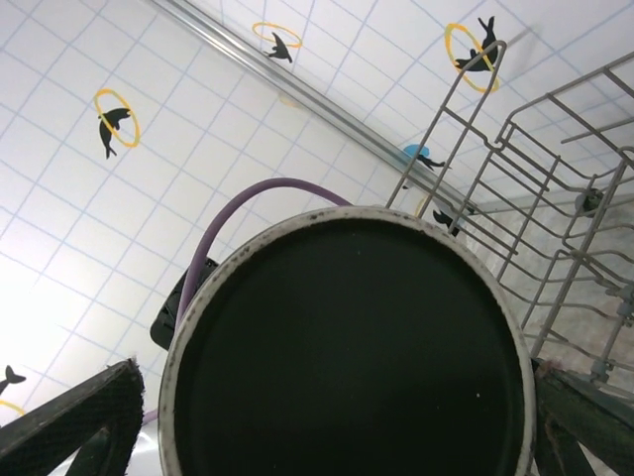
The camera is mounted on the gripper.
Question: farther from camera: the surface at (436, 307) or the surface at (573, 110)?
Answer: the surface at (573, 110)

Question: distance camera the surface at (123, 454)
No need to be exact.
Answer: about 3 inches

Question: Tell me: the surface at (459, 185) or the surface at (252, 351), which is nearer the camera?
Answer: the surface at (252, 351)

Question: depth of the surface at (401, 388)
No need to be exact.
Answer: about 3 inches

Question: I'm wondering how far the surface at (436, 307) is from the surface at (123, 454). No need to be exact.
Answer: about 3 inches

Question: Let me know the depth of the surface at (254, 289). No need to be exact.
Answer: about 3 inches

